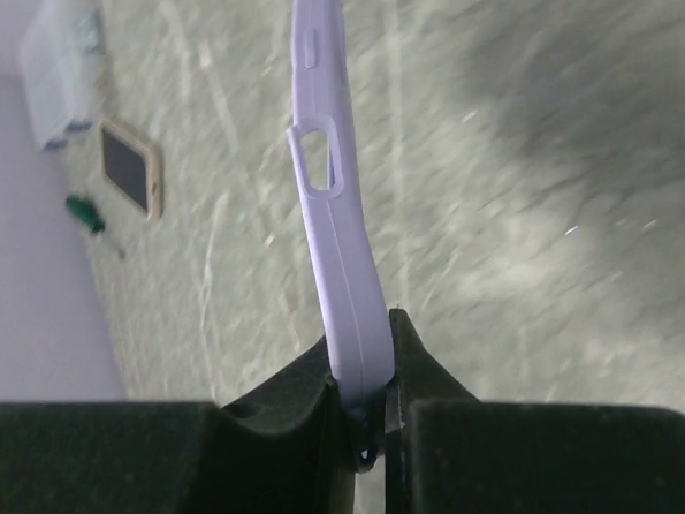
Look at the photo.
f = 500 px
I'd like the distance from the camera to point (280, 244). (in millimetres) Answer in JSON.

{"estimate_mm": 380}

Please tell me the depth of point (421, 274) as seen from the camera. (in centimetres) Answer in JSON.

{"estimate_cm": 27.4}

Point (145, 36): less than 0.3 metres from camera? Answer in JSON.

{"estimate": false}

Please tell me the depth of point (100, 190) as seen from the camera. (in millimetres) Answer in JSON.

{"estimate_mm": 697}

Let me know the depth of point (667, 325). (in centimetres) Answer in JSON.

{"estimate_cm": 18.0}

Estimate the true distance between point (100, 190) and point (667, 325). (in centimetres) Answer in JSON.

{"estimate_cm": 69.1}

